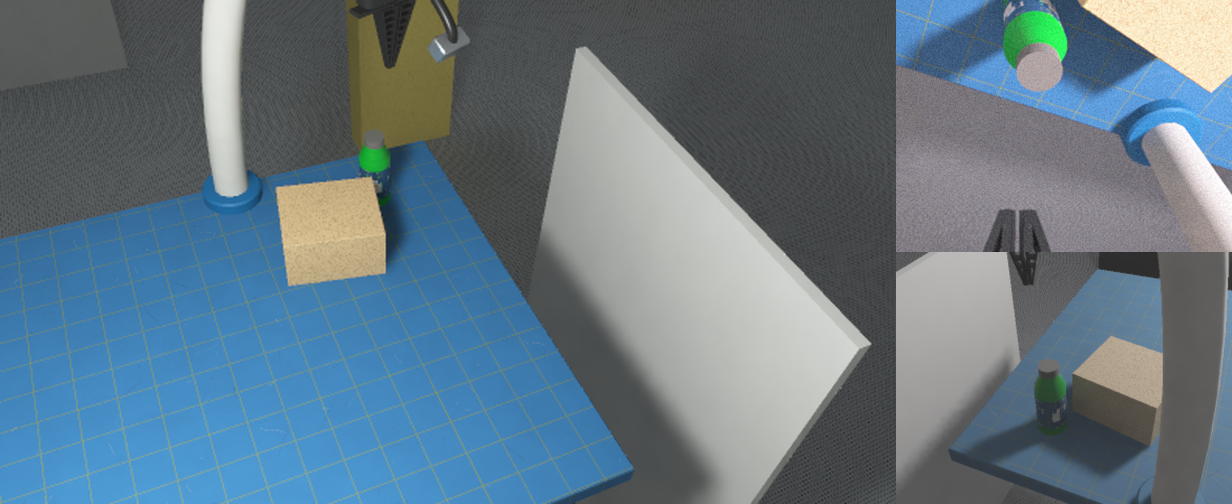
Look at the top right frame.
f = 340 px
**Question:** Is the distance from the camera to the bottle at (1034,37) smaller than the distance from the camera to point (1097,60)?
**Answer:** yes

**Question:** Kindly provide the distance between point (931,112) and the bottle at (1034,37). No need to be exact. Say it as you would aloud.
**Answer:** one hundred thirty-seven centimetres

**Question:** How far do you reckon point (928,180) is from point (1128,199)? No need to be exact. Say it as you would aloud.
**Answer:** one hundred eleven centimetres

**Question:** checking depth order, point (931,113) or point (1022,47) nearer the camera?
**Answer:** point (1022,47)

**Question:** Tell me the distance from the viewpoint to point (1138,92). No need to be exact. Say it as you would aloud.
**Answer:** thirty-nine centimetres

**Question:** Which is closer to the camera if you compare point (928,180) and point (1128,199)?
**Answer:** point (928,180)

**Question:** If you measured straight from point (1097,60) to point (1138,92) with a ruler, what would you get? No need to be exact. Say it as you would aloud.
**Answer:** seven centimetres

